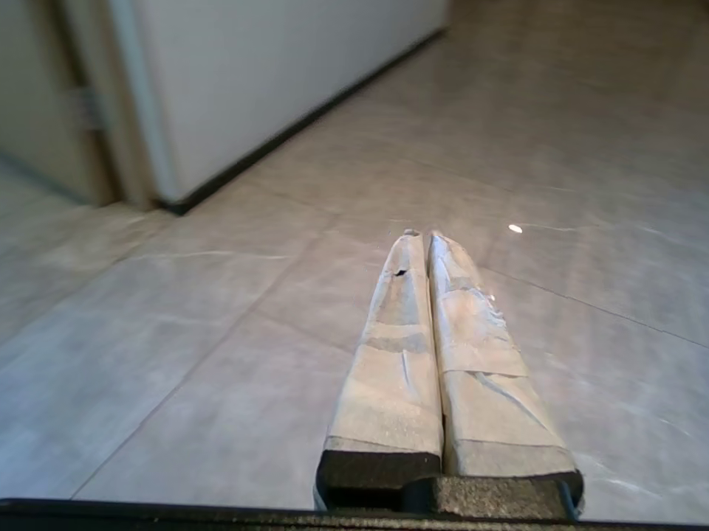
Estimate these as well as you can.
- Tell me if the spot at 487,215 is nearer to the camera than 80 cm. True or false?
- false
- Based on this photo, what's the distance between the spot at 157,221 and the spot at 80,149, in cm?
- 25 cm
- When you look at this photo, can you tell me which of the two, the spot at 261,331 or the spot at 362,82, is positioned farther away from the camera that took it?
- the spot at 362,82
- Check which of the spot at 509,210 and the spot at 639,279 is farther from the camera.
- the spot at 509,210
- Say the depth of the spot at 157,221. I need it in cm.
- 134 cm
